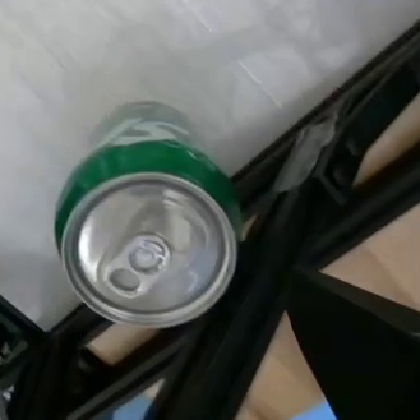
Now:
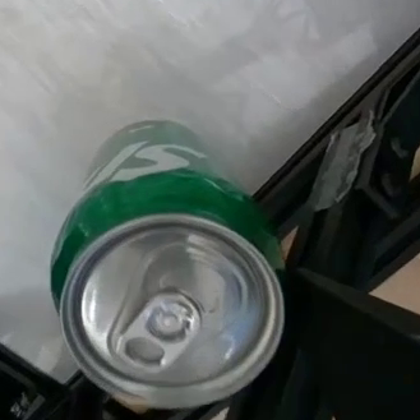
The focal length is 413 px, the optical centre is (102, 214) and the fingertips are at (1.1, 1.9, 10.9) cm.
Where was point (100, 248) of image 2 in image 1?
[97, 196]
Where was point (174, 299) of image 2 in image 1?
[152, 240]
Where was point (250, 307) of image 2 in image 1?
[211, 252]
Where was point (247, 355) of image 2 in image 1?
[203, 292]
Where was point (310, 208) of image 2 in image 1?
[274, 190]
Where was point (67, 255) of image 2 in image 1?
[73, 201]
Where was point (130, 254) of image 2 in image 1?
[120, 203]
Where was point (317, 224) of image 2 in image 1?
[277, 204]
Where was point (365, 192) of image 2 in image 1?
[320, 180]
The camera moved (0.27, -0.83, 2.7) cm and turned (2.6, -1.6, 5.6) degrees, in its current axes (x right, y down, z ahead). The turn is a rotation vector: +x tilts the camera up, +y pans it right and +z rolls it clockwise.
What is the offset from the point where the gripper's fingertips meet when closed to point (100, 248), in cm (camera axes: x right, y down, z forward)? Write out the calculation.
Same point in image 1: (97, 196)
Lens distortion: small
Without the rotation = (97, 196) rotated by (-2.6, 1.6, -5.6) degrees = (108, 215)
Shift in y = 215 − 248 = -33 px
Pixels from centre = 215 − 214 = 1 px
Depth = (focal length × move down − pixels from centre × move ahead) ÷ shift = (413 × (-0.83) − 1 × 2.7) ÷ (-33) = (-342.79 − 2.7) ÷ (-33) = -345.49 ÷ (-33) = 10.5 cm
Right of the camera = (x − centre x) × depth ÷ focal length = (100 − 102) × 10.5 ÷ 413 = -0.1 cm
Down from the camera = (y − centre y) × depth ÷ focal length = (248 − 214) × 10.5 ÷ 413 = 0.9 cm
Offset = (right, down, depth) − fingertips = (-0.1, 0.9, 10.5) − (1.1, 1.9, 10.9) = (-1.2, -1.0, -0.4) cm
Would the fingertips close on that exact spot? maybe
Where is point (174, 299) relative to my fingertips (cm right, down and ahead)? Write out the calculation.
Same point in image 1: (152, 240)
Lens distortion: small
Without the rotation = (152, 240) rotated by (-2.6, 1.6, -5.6) degrees = (167, 253)
Shift in y = 253 − 299 = -46 px
Pixels from centre = 253 − 214 = 39 px
Depth = (focal length × move down − pixels from centre × move ahead) ÷ shift = (413 × (-0.83) − 39 × 2.7) ÷ (-46) = (-342.79 − 105.3) ÷ (-46) = -448.09 ÷ (-46) = 9.7 cm
Right of the camera = (x − centre x) × depth ÷ focal length = (174 − 102) × 9.7 ÷ 413 = 1.7 cm
Down from the camera = (y − centre y) × depth ÷ focal length = (299 − 214) × 9.7 ÷ 413 = 2.0 cm
Offset = (right, down, depth) − fingertips = (1.7, 2.0, 9.7) − (1.1, 1.9, 10.9) = (0.6, 0.1, -1.2) cm
Would the fingertips close on that exact spot? yes
